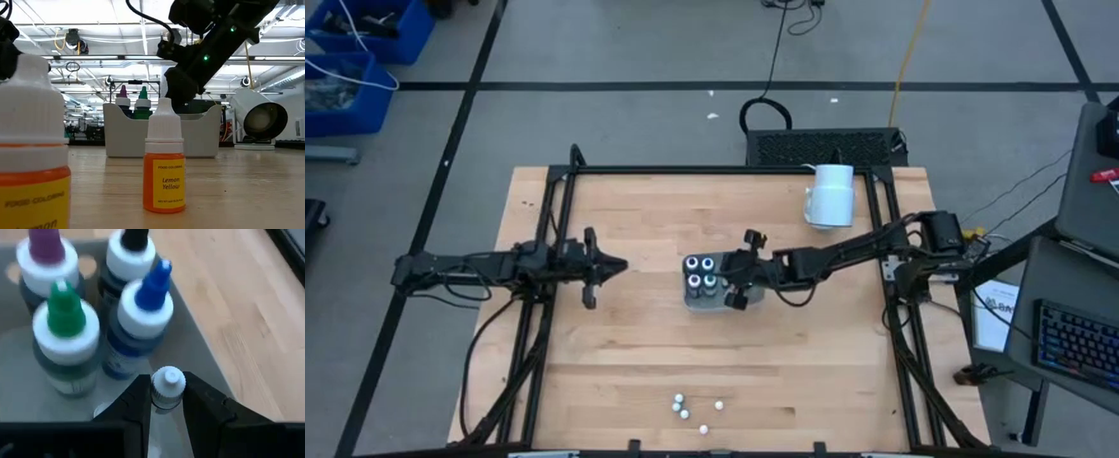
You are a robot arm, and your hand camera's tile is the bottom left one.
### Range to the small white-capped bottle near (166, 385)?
approx. 0.085 meters

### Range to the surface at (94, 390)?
approx. 0.172 meters

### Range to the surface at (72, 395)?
approx. 0.149 meters

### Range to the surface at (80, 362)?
approx. 0.095 meters

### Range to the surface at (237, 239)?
approx. 0.338 meters

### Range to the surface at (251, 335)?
approx. 0.257 meters

